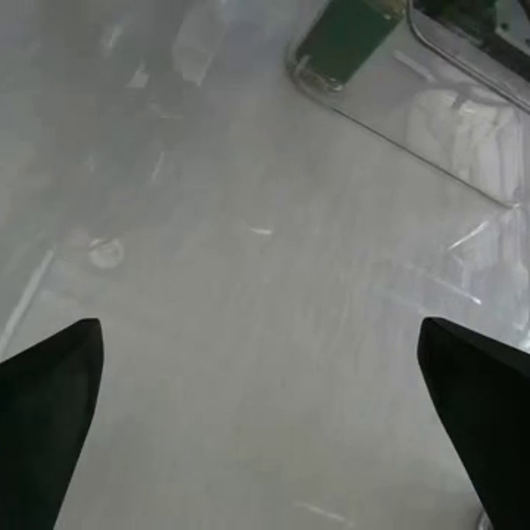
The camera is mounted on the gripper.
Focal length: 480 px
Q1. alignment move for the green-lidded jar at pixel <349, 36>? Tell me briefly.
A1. 0.067 m to the right and 0.085 m up.

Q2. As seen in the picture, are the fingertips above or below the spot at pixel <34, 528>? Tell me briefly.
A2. In the picture, the fingertips are above the spot at pixel <34, 528>.

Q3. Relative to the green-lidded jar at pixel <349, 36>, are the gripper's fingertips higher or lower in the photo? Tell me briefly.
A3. In the photo, the gripper's fingertips appear lower than the green-lidded jar at pixel <349, 36>.

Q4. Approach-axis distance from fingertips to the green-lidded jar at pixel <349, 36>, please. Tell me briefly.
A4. 0.239 m.

